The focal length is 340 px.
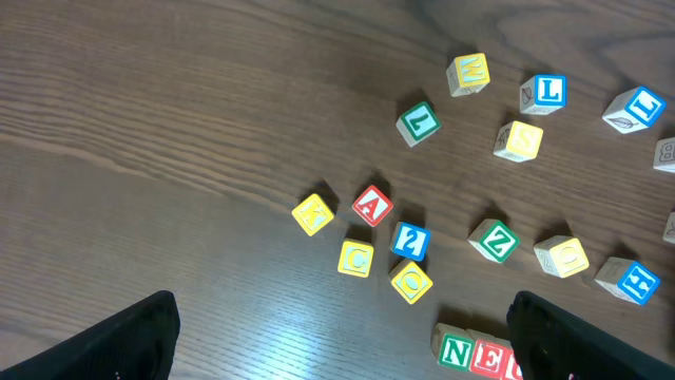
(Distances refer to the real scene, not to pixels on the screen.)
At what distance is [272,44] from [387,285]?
28.2 cm

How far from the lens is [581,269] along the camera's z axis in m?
0.319

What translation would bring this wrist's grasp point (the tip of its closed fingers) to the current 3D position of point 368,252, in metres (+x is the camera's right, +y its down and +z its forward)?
(0.028, 0.025, 0.228)

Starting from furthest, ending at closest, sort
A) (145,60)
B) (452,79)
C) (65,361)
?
(145,60)
(452,79)
(65,361)

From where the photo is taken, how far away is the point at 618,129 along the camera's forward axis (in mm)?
353

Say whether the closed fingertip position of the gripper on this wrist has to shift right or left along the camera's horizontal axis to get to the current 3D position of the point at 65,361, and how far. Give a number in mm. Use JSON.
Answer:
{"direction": "left", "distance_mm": 47}

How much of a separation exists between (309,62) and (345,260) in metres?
0.210

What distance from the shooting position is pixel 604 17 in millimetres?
361

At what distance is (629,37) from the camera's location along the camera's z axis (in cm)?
36.0

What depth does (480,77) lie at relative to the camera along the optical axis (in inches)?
12.99

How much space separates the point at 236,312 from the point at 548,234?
33.2 centimetres

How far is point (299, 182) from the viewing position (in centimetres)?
35.9

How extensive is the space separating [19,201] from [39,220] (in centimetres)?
3.1

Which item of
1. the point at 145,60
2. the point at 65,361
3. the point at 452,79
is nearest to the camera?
the point at 65,361

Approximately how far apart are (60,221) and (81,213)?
2.4cm

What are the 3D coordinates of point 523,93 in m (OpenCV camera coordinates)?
(0.188, -0.099, 0.350)

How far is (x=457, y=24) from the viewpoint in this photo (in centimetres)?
36.5

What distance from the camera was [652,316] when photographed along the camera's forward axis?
0.343m

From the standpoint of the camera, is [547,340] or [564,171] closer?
[547,340]

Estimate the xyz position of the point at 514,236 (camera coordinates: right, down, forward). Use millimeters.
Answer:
(164, 44, 321)

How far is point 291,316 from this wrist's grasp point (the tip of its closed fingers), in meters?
0.278

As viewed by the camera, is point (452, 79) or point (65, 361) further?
point (452, 79)

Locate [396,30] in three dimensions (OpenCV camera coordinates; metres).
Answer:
(0.060, -0.172, 0.366)

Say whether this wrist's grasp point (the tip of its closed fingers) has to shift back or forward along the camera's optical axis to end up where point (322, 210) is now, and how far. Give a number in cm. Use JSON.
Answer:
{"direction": "forward", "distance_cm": 23.1}

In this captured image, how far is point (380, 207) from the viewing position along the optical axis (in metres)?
0.326

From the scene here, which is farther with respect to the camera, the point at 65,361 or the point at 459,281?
the point at 459,281

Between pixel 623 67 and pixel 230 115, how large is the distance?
1.377ft
